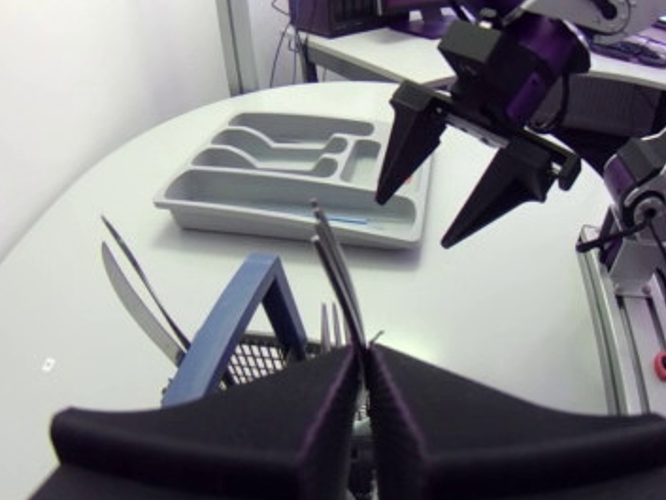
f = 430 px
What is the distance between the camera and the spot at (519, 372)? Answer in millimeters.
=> 378 millimeters.
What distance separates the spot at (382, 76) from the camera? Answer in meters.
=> 1.068 meters.
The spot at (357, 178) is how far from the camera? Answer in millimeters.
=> 629 millimeters.
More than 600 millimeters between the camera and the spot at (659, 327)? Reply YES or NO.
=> NO.
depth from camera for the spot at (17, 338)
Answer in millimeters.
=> 453 millimeters.
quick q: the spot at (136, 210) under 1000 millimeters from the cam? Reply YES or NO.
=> YES.
